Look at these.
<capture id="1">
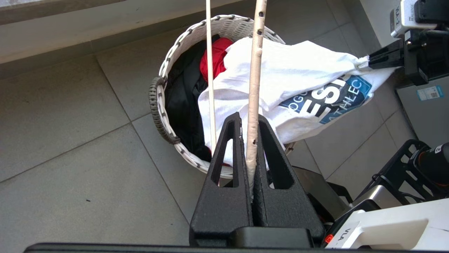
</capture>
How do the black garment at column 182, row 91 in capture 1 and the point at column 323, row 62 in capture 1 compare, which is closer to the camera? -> the point at column 323, row 62 in capture 1
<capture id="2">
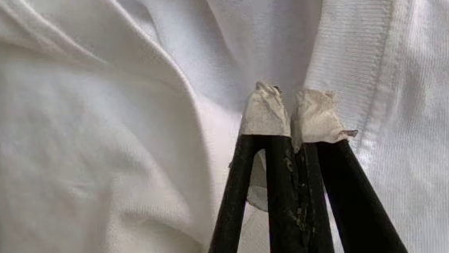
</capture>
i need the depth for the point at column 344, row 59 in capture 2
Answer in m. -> 0.144 m
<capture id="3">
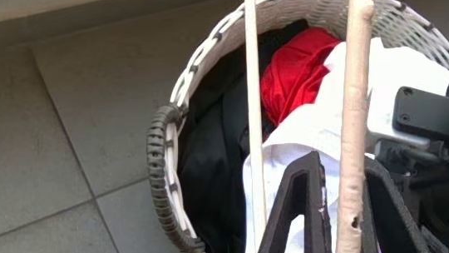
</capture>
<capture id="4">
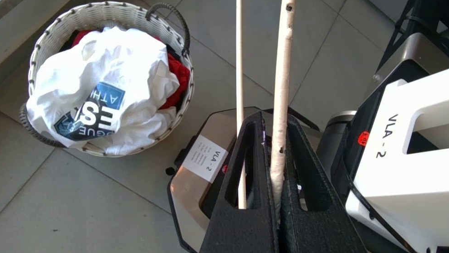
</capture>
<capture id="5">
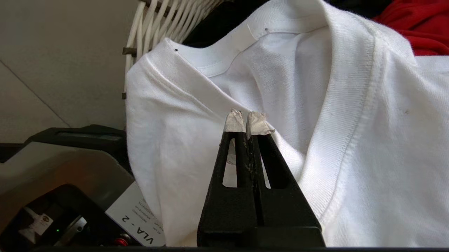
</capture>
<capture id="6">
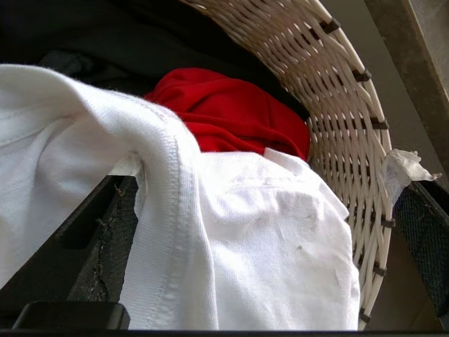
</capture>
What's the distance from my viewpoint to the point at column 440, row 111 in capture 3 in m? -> 0.308 m
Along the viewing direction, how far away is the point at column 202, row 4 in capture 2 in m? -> 0.168 m
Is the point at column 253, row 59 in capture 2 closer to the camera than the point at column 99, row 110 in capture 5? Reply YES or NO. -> YES
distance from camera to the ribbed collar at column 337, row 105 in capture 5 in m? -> 0.142 m
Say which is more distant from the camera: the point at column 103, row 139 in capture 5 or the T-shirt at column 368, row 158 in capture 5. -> the point at column 103, row 139 in capture 5
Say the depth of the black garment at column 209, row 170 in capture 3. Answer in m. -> 0.517 m
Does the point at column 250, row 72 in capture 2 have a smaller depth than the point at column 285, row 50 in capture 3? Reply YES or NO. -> YES
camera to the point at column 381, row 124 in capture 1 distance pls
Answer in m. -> 1.278 m
